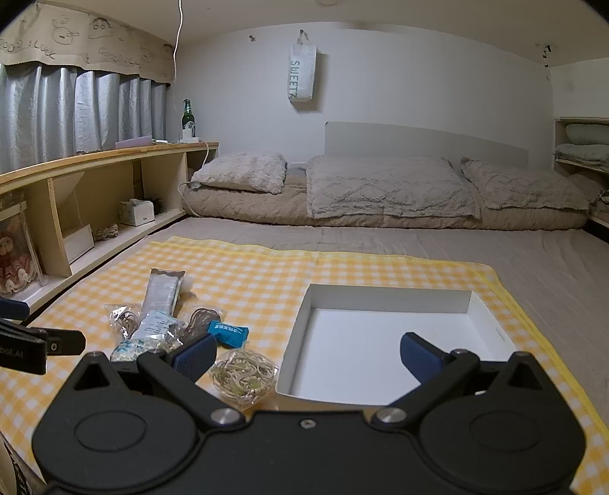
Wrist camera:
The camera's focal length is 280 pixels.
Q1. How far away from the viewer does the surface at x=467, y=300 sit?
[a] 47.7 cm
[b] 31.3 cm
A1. a

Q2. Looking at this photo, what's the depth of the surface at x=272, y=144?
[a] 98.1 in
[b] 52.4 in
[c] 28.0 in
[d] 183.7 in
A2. b

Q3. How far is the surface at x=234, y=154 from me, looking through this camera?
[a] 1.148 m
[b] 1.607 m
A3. a

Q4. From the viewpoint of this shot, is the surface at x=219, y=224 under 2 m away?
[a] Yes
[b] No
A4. a

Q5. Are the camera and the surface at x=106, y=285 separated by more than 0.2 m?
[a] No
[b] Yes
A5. b

